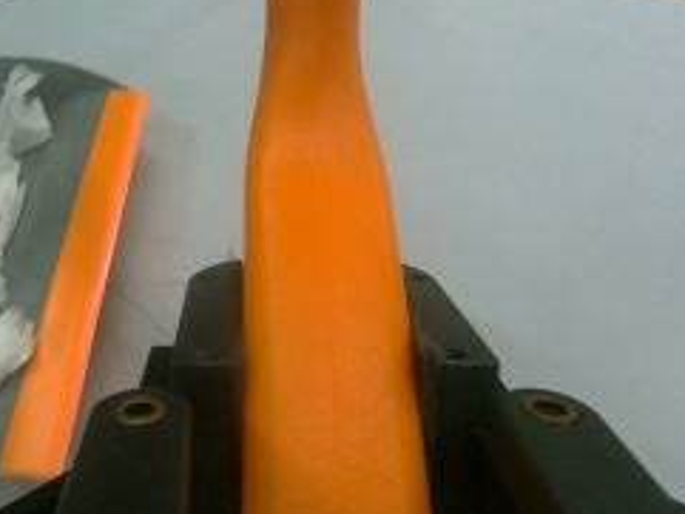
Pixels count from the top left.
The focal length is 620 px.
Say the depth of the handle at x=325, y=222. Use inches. 3.7in
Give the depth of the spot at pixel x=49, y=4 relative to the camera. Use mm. 379mm
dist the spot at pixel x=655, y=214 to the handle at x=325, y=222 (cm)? 19.3cm
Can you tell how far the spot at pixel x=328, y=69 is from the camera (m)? 0.110m
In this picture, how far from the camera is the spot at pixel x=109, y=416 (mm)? 67mm
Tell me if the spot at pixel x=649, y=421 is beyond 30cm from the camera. No
